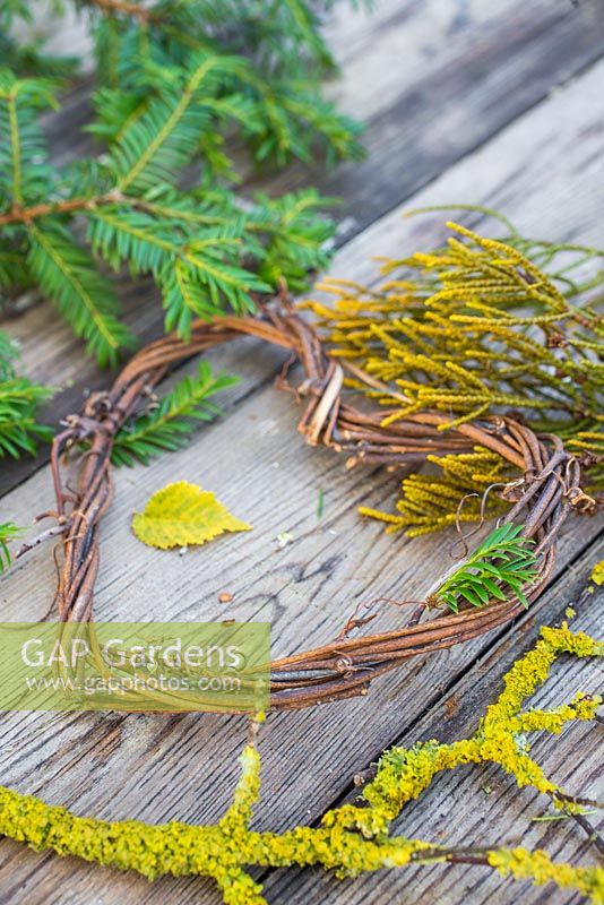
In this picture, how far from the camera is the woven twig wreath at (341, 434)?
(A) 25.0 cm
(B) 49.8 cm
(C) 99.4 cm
(B) 49.8 cm
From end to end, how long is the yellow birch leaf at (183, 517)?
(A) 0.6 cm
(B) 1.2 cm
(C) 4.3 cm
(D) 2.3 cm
(C) 4.3 cm
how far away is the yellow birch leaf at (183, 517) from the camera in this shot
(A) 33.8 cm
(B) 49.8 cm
(B) 49.8 cm
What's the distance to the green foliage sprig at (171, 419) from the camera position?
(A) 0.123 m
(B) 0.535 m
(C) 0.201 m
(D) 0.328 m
(B) 0.535 m
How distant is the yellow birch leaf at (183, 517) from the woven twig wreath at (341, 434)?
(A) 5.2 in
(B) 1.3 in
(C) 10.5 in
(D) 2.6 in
(D) 2.6 in
